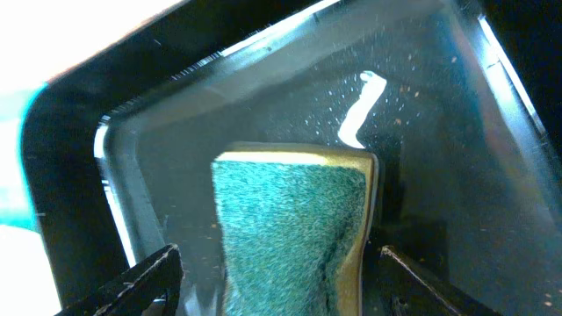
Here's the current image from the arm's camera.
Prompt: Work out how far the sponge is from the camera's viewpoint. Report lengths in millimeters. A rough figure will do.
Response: 97

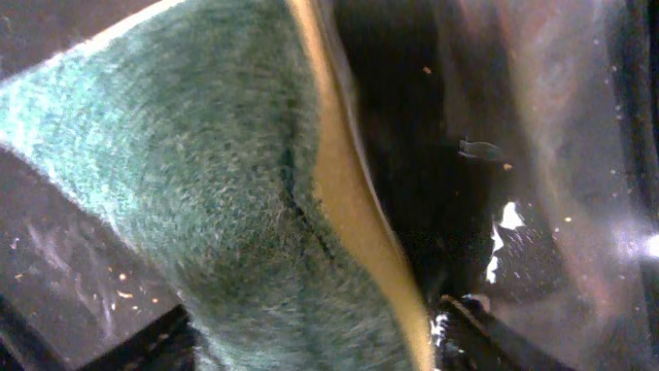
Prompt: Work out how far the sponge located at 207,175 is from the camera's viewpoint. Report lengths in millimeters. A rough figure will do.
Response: 82

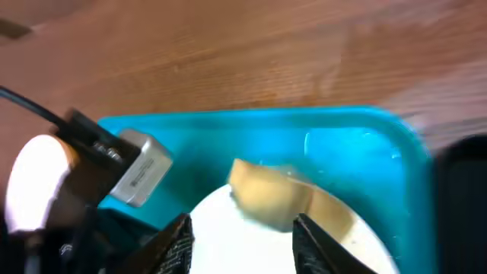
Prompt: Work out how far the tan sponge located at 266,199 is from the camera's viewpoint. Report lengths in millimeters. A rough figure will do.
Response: 179

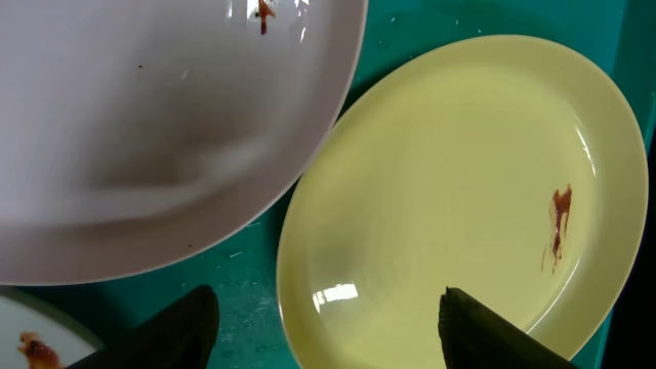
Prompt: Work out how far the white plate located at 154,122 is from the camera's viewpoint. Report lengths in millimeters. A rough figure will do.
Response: 120

